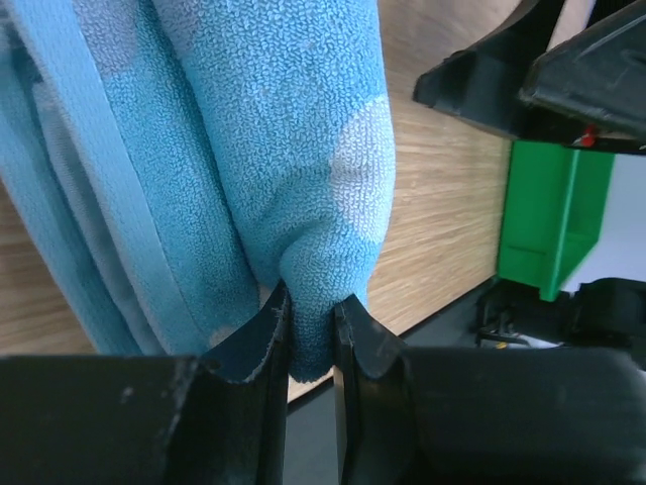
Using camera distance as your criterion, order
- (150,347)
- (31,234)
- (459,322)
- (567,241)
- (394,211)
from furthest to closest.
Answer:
(567,241), (459,322), (394,211), (150,347), (31,234)

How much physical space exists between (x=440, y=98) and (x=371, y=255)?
12.4cm

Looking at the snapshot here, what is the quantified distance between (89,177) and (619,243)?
0.790 metres

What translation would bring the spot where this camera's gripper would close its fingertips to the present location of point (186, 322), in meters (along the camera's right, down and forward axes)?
(-0.040, 0.006, -0.024)

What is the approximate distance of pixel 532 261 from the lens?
0.415 m

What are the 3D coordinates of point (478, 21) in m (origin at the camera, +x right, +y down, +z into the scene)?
(0.118, -0.170, 0.299)

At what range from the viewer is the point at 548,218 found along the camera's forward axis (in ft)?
1.305

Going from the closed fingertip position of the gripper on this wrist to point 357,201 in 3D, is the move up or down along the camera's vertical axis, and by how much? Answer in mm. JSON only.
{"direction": "up", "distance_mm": 32}

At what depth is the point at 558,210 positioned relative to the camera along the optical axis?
39.0cm

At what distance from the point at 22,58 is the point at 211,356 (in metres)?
0.083

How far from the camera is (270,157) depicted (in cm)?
12.0

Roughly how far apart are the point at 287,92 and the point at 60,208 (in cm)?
6.9

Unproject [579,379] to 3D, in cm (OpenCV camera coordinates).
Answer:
(2.2, 1.1, 3.3)

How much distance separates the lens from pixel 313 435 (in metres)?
0.221

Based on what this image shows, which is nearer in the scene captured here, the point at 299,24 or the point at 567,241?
the point at 299,24

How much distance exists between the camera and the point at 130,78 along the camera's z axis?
0.107m

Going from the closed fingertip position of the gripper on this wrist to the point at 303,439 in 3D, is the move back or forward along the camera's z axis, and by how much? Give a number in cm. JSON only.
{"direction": "forward", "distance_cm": 6.5}

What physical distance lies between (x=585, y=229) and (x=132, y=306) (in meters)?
0.747

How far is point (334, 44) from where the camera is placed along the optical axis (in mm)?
114

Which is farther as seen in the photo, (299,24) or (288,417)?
(288,417)

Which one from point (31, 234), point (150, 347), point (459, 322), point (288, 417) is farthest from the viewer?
point (459, 322)

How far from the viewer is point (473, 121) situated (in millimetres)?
220

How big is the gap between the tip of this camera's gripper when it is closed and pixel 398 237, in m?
0.125

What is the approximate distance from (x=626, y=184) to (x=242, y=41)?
0.743 m

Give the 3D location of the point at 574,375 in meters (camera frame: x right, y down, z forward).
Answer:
(0.021, 0.011, 0.034)

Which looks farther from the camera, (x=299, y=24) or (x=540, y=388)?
(x=299, y=24)

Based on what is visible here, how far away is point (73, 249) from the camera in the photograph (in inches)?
4.20
